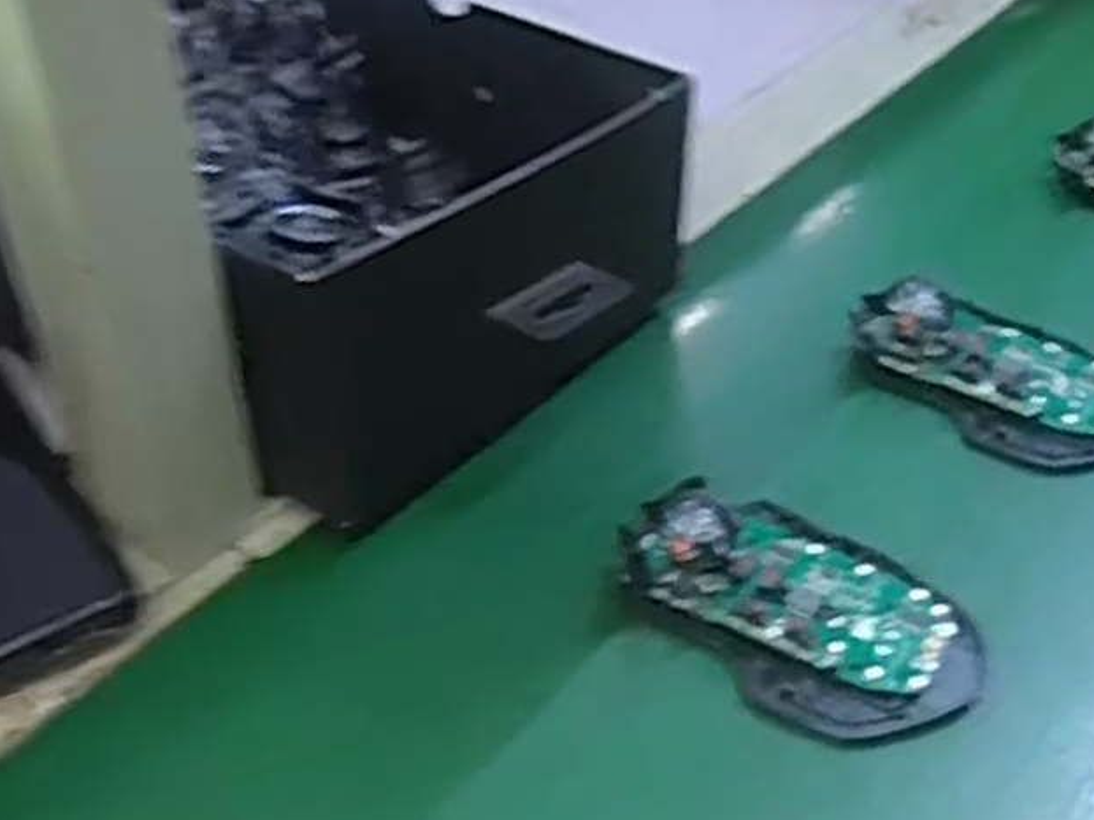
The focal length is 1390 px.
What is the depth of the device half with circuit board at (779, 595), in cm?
42.7
